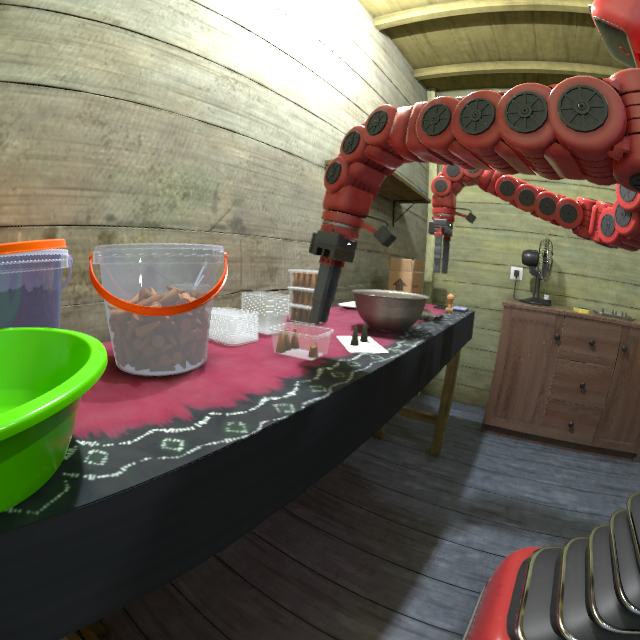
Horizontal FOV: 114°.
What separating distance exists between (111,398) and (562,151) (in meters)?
0.528

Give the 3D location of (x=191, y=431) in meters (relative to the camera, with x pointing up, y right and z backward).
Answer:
(-0.106, -0.123, -0.277)

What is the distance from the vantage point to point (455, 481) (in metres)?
1.262

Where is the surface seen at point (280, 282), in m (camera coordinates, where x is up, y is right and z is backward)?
(0.116, -0.122, -0.983)

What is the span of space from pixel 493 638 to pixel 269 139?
1386mm

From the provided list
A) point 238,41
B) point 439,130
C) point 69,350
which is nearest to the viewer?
point 69,350

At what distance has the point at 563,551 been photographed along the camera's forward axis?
46.9 centimetres

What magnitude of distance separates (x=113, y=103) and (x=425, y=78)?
205.0 centimetres

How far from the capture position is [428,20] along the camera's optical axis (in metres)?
1.128

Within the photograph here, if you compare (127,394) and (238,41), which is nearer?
(127,394)

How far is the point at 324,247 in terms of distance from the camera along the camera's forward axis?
481mm

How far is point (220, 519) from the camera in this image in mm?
262

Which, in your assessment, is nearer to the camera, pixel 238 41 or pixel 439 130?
pixel 439 130

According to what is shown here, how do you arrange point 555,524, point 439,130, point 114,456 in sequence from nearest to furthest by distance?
point 114,456 → point 439,130 → point 555,524

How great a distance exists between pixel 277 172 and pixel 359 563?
1.266 m

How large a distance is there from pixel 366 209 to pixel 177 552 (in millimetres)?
515

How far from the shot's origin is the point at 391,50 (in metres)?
1.385

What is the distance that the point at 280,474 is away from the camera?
33.2 cm

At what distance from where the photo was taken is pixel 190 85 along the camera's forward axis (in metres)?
0.592

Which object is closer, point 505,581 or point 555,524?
point 505,581

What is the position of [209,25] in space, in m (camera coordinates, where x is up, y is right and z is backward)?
(0.788, -0.296, -0.565)

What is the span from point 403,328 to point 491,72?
6.350 ft

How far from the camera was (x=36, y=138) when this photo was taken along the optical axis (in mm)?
356
